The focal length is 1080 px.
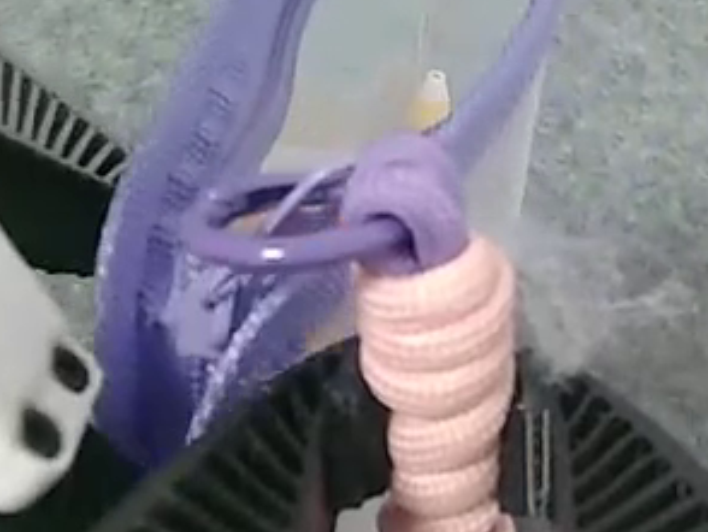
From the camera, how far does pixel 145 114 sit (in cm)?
38.6

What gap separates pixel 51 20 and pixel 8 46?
0.69 inches

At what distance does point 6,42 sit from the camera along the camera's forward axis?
393mm

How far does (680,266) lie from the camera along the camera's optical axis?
378mm

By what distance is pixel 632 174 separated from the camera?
392 mm

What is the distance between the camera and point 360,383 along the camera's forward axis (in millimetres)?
122

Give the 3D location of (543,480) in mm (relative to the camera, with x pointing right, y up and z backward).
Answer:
(20, -23, -116)

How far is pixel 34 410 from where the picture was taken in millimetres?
114

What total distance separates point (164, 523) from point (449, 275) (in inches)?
1.40

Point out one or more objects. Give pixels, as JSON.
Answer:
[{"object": "pink cord", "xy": [439, 350]}]

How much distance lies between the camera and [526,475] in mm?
119

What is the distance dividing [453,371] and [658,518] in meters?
0.028

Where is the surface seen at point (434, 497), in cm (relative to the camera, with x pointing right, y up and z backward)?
(0.9, -2.5, -12.2)

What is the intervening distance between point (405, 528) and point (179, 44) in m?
0.301

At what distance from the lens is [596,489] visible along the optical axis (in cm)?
10.3
